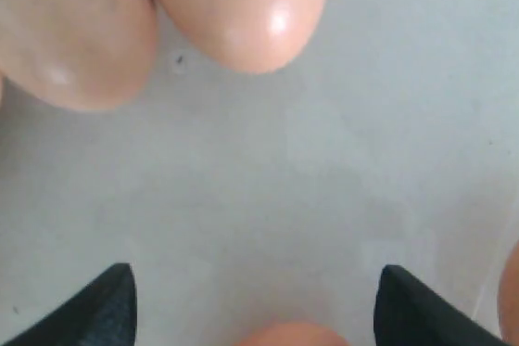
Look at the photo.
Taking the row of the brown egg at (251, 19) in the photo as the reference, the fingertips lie below it.
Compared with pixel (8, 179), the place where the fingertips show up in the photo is lower.
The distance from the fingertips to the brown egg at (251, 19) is 0.07 metres.
